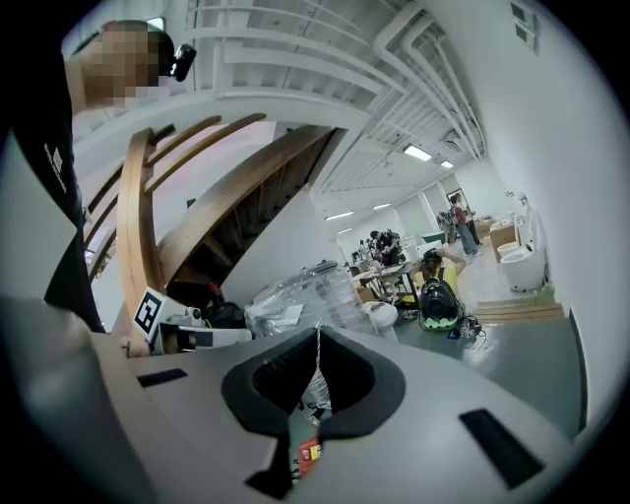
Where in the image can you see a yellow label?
[314,453]

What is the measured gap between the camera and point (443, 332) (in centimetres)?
113.1

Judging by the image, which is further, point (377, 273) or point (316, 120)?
point (377, 273)

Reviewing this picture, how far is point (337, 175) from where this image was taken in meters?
2.99

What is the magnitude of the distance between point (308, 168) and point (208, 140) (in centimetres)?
157.1

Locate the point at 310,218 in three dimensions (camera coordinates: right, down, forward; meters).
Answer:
(-0.150, -0.611, 2.661)

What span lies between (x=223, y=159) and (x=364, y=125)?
232.5 cm

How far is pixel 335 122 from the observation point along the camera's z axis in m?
1.32

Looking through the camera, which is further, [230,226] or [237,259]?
[237,259]

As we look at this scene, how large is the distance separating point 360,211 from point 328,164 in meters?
3.69

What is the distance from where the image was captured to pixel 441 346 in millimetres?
984

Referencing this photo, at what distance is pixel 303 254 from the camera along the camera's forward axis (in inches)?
94.76

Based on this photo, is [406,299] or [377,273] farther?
[377,273]

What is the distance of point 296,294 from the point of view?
80.7 centimetres

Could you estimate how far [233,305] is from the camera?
122.2 cm

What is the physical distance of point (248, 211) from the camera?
50.57 inches

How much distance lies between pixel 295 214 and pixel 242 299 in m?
1.60

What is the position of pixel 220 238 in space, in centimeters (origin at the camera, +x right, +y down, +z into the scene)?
(-92.9, -12.0, 124.1)
